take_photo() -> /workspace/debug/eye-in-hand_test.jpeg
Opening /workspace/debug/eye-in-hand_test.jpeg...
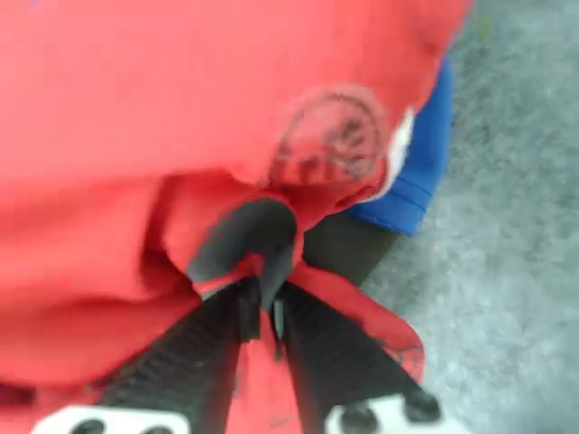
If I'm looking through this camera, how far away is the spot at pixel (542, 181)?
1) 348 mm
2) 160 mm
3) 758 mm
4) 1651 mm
2
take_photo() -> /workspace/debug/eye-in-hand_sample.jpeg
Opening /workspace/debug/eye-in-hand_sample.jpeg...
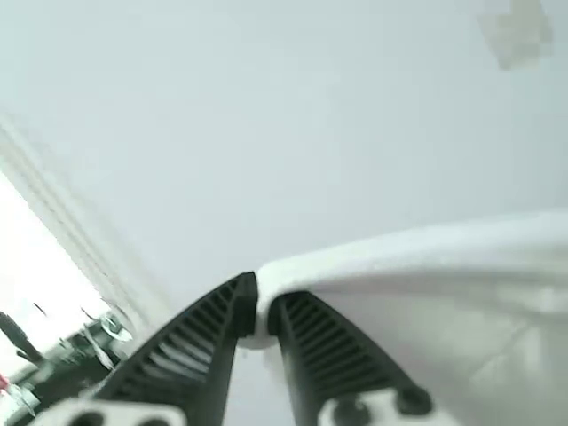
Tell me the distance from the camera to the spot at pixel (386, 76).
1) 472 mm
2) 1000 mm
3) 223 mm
1
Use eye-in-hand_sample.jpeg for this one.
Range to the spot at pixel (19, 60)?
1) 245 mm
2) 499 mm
2
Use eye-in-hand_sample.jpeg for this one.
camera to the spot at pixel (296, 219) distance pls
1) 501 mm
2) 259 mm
1
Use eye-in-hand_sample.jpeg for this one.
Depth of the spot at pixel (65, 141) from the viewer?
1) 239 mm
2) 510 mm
2
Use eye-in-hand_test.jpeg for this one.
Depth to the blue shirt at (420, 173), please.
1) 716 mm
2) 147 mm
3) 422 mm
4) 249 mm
2
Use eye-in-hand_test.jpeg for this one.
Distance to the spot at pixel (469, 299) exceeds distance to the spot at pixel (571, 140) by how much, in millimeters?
24 mm
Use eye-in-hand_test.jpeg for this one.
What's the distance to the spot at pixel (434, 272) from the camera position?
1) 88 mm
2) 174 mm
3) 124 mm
2
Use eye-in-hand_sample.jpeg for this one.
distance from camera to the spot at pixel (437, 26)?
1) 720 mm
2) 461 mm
2
